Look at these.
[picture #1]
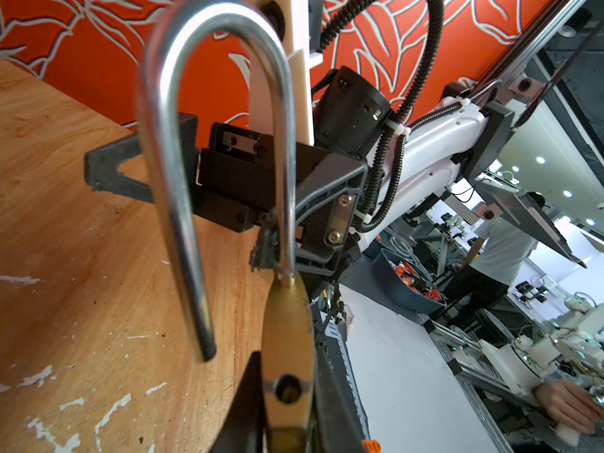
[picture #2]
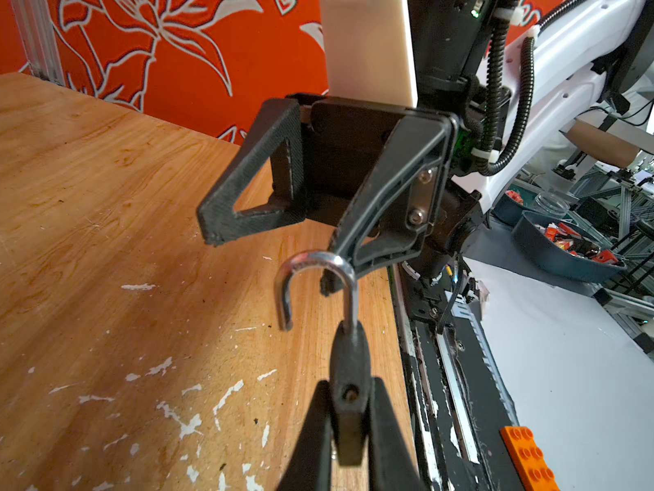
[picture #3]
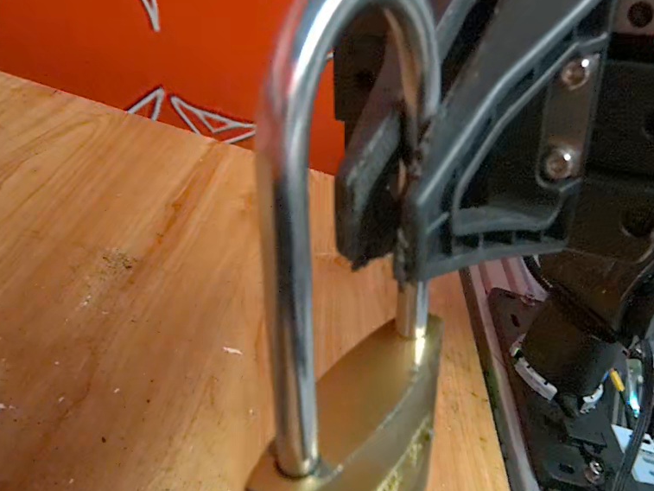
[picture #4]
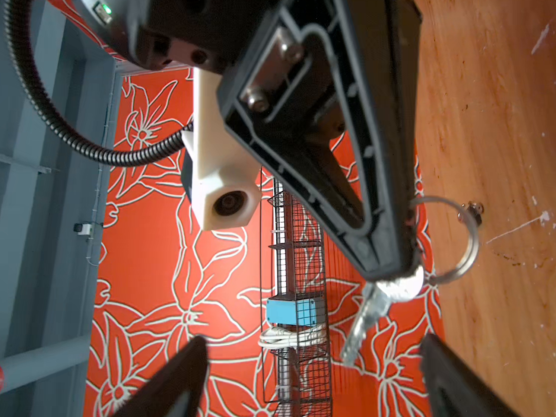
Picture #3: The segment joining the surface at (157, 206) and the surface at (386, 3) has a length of 427mm.
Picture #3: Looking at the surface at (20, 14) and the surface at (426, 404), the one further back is the surface at (20, 14).
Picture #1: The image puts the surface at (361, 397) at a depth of 401mm.
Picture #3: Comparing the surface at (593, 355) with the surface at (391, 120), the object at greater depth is the surface at (593, 355).
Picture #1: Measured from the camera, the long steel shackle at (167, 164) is 44mm away.
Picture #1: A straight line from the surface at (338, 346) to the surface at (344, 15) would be 430mm long.
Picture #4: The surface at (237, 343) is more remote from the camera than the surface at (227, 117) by 578mm.
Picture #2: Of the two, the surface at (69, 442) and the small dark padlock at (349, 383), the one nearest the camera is the small dark padlock at (349, 383).
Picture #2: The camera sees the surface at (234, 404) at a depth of 246mm.
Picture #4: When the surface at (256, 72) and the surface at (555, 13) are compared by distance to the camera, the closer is the surface at (256, 72).
